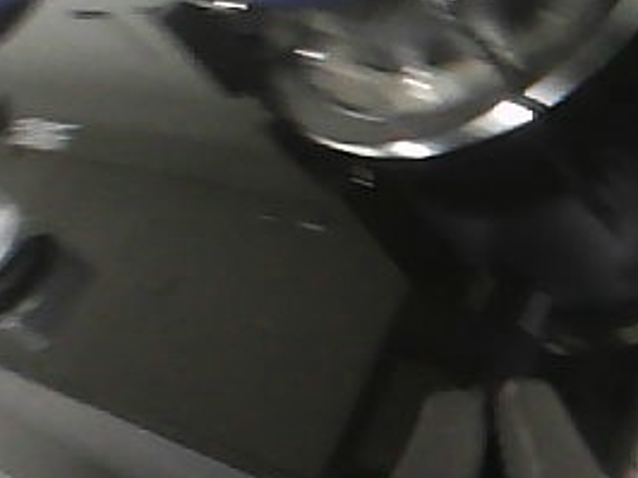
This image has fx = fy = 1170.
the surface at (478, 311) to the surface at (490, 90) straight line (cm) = 8
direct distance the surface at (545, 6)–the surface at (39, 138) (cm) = 28
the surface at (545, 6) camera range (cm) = 40
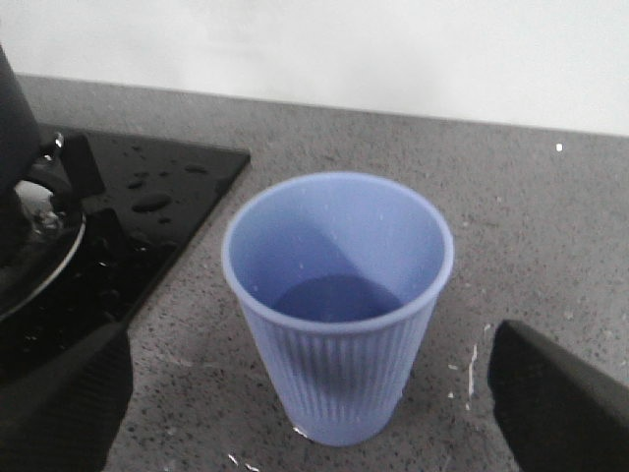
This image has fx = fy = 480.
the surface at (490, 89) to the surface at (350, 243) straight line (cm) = 27
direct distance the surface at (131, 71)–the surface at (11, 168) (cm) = 28
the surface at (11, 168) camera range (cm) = 27
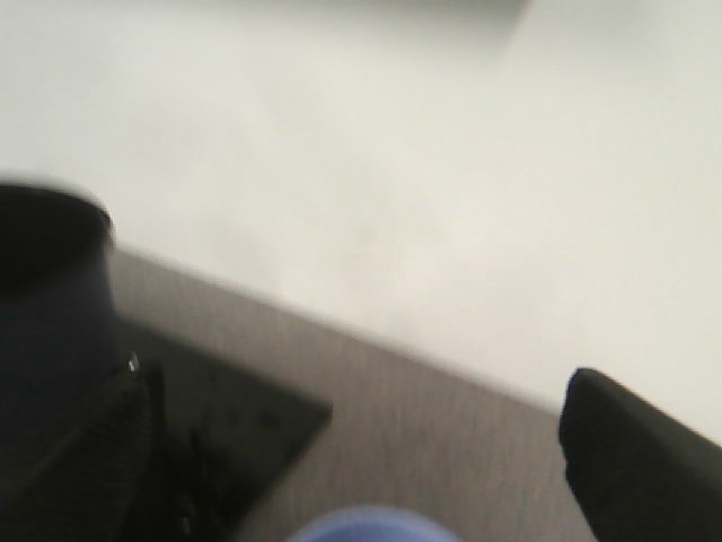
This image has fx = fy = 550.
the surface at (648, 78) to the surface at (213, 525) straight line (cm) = 37
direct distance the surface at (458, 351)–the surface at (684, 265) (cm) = 18
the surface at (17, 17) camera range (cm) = 56
